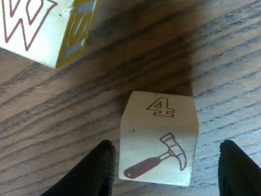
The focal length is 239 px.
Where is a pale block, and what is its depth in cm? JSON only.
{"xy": [158, 138], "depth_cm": 9.0}
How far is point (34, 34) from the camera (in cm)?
8.1
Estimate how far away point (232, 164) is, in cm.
7.7
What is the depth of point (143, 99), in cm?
11.0
